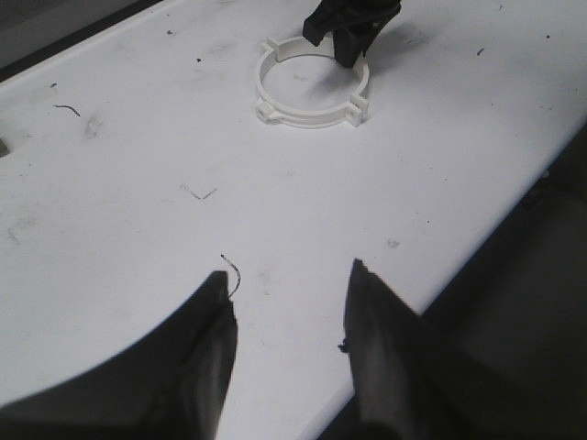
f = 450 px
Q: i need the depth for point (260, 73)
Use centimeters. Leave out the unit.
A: 49.2
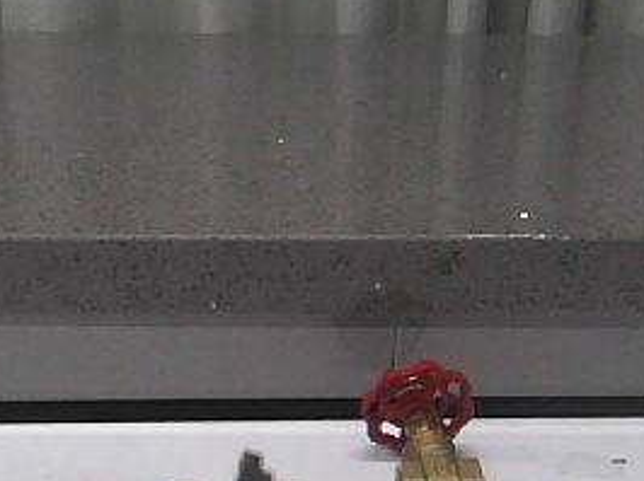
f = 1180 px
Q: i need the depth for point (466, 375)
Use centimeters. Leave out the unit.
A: 54.5
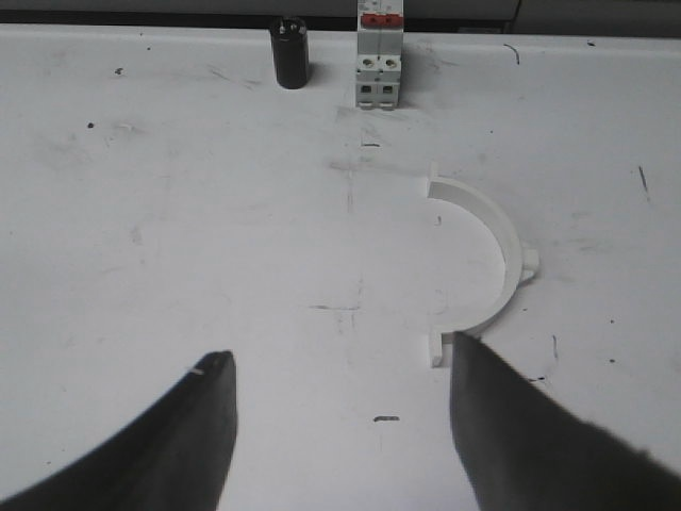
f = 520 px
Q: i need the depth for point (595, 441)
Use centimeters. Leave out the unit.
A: 7.6
